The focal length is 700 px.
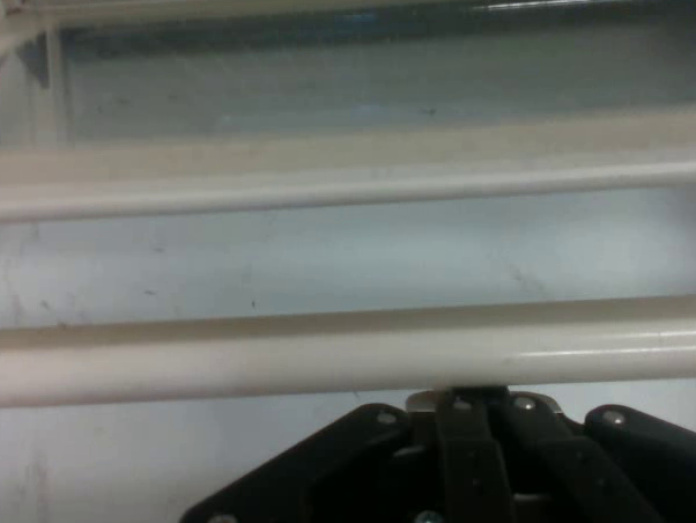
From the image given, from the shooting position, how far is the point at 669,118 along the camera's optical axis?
0.166 metres

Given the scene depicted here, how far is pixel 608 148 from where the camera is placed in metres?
0.161

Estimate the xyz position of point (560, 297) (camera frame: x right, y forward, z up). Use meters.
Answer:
(0.092, 0.303, -0.016)

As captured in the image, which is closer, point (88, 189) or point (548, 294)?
point (88, 189)

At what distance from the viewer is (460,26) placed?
0.384 m

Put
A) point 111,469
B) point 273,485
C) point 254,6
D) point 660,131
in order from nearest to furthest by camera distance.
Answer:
point 273,485, point 660,131, point 111,469, point 254,6

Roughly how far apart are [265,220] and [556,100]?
0.160 metres

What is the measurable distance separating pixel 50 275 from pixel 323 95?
0.530 ft

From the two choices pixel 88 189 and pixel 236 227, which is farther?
pixel 236 227

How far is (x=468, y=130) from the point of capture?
0.555ft

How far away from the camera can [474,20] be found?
1.265 feet

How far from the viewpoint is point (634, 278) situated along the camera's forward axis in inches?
12.01

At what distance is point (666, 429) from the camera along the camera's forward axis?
5.07 inches

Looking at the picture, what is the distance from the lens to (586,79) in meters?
0.360

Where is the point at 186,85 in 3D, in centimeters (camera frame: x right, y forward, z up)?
(-8.7, 37.8, 9.5)

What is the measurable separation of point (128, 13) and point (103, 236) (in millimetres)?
136

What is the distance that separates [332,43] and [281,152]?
0.235 m
